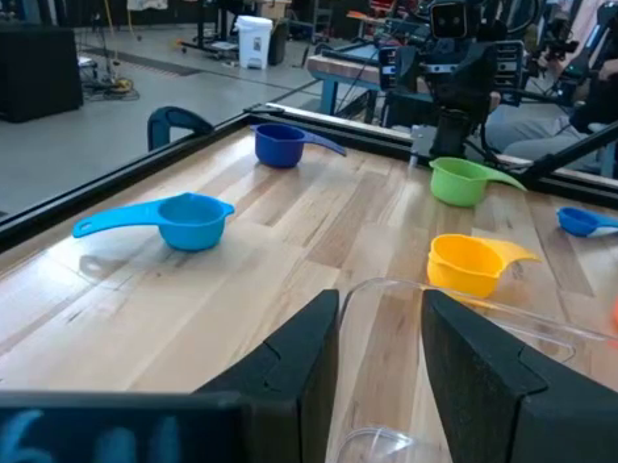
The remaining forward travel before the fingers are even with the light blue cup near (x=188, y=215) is 12 inches.
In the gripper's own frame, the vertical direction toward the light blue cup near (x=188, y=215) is down.
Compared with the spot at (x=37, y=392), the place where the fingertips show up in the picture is higher.
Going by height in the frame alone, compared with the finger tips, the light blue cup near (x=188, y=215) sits higher.
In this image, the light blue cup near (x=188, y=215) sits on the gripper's left.
